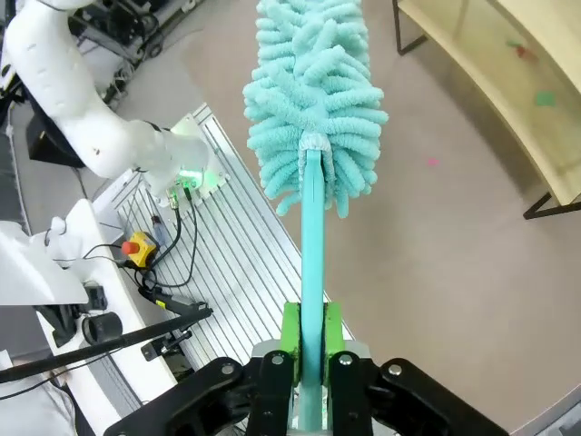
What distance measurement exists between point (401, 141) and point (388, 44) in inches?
7.93

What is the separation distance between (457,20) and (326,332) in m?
0.487

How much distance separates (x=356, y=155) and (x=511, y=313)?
521mm

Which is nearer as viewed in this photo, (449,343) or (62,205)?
(449,343)

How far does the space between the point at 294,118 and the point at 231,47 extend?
717 mm

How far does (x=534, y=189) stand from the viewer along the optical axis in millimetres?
446

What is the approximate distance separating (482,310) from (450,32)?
45.8 cm

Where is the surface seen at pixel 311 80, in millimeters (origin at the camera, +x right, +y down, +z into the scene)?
(13, -63, 133)

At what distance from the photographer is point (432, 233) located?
0.533 m

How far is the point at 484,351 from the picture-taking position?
484mm

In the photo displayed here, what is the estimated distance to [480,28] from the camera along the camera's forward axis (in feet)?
1.137

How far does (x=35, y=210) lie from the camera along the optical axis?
2174 millimetres

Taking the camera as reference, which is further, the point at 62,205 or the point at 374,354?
the point at 62,205

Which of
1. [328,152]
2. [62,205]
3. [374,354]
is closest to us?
[328,152]

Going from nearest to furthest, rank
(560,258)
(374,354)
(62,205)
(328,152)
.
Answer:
(328,152) < (560,258) < (374,354) < (62,205)

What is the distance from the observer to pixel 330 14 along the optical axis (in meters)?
0.138

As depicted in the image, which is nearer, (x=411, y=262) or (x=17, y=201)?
(x=411, y=262)

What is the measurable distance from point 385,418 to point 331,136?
0.366ft

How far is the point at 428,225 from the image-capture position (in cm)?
53.7

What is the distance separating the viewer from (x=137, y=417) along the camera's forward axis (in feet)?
0.242

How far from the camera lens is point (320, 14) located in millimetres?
139

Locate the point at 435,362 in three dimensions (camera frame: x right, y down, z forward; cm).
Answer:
(28.1, 24.8, 52.6)

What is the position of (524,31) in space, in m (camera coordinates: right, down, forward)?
(0.341, -0.274, 0.310)
